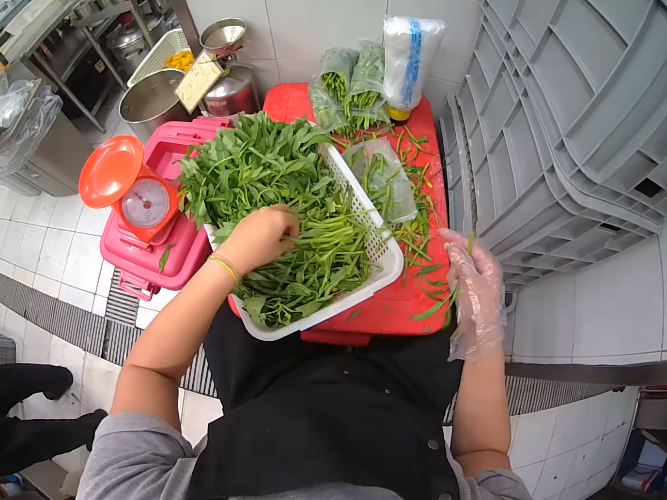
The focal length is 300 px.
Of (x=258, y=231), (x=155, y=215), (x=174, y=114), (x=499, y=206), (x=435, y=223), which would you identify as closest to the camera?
(x=258, y=231)

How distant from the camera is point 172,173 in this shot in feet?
2.199

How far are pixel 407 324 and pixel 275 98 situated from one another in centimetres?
68.6

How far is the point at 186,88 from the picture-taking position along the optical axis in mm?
697

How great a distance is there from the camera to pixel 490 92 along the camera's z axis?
19.89 inches

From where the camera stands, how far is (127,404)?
0.261 meters

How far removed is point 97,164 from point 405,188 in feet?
2.224

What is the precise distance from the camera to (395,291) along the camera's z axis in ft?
2.047

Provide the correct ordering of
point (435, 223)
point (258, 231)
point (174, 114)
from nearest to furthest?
1. point (258, 231)
2. point (435, 223)
3. point (174, 114)

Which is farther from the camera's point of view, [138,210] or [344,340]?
[344,340]

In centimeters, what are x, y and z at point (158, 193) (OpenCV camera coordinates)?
(-36.9, -12.0, 54.8)

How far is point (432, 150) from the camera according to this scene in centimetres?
72.5

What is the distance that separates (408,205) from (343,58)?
0.391m

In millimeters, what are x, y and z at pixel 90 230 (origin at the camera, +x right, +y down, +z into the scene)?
(-1264, -95, 1178)

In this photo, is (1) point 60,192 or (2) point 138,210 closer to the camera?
(2) point 138,210

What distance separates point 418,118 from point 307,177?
40.0cm

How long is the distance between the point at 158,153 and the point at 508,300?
1168 millimetres

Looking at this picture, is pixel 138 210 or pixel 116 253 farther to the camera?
pixel 116 253

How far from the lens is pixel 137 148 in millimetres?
450

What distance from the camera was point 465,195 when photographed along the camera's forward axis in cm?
64.6

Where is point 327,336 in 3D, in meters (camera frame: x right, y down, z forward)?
(-0.011, 0.198, 0.663)

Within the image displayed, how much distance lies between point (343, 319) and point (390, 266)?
0.497 ft

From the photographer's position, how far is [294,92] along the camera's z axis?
2.541ft
